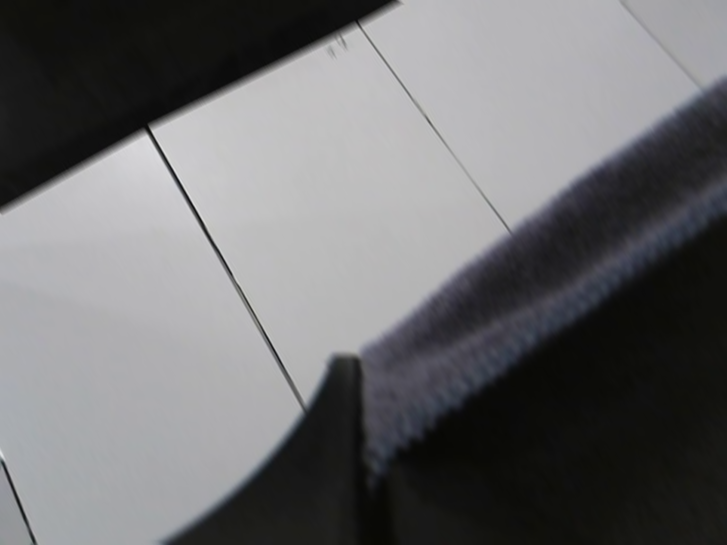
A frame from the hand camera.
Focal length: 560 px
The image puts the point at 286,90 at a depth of 36.1 in.
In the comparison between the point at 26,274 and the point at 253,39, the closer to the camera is the point at 26,274.
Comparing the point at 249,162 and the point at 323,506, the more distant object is the point at 249,162.
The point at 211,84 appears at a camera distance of 101.8 in.
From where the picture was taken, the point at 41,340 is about 31.6 in away.
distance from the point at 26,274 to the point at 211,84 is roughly 76.2 in
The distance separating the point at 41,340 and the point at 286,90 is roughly 20.6 in.
